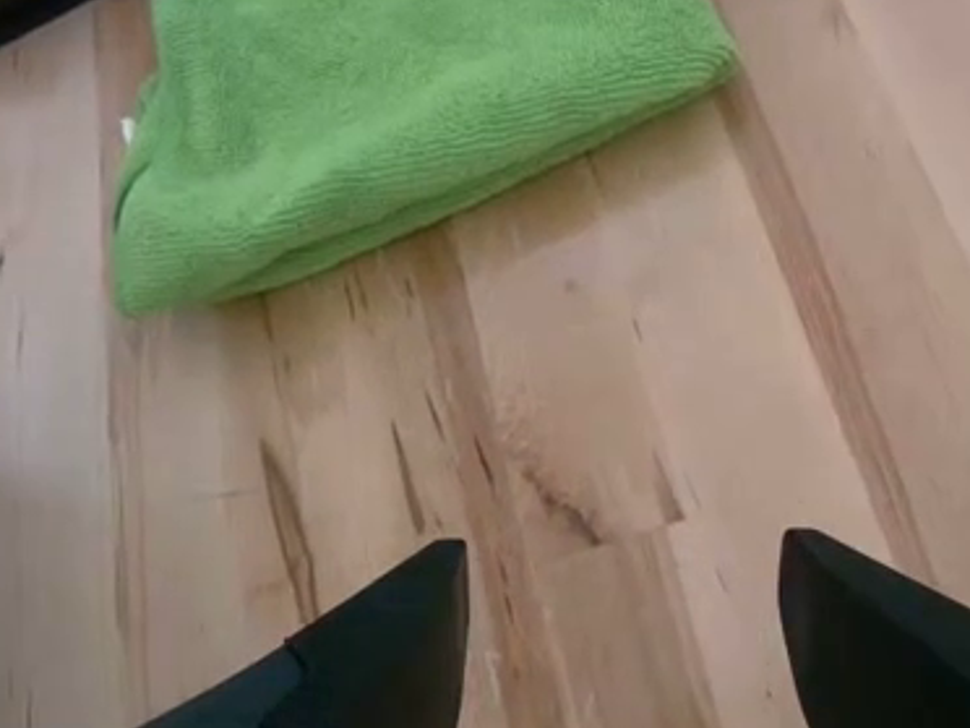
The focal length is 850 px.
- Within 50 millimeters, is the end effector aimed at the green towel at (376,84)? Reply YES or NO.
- NO.
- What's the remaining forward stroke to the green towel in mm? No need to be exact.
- 199 millimeters.
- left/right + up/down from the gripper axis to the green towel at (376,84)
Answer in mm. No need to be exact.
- Left: 69 millimeters, up: 69 millimeters.
